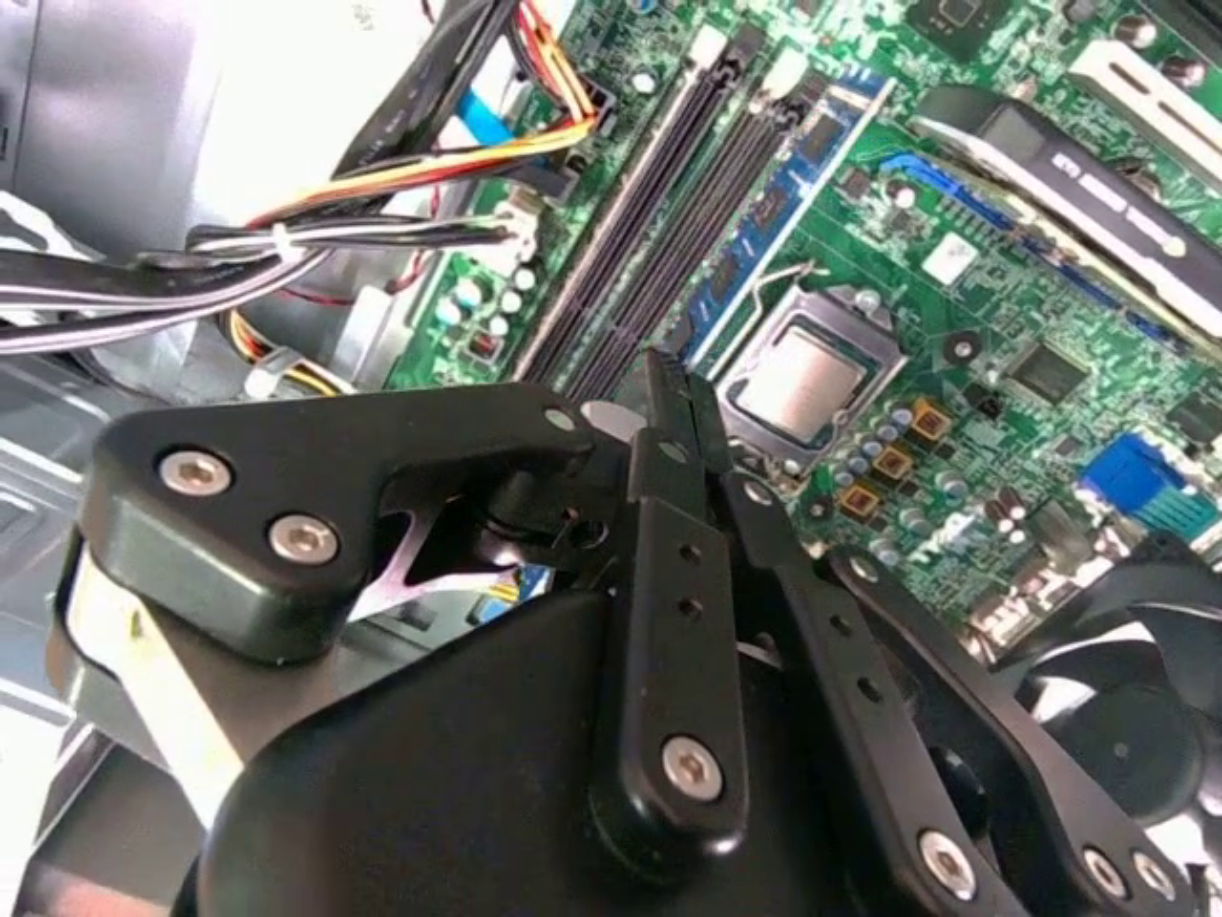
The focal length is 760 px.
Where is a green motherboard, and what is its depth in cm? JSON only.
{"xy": [982, 352], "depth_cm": 24.5}
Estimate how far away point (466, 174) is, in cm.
18.1
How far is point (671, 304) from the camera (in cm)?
24.1
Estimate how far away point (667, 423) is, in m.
0.142
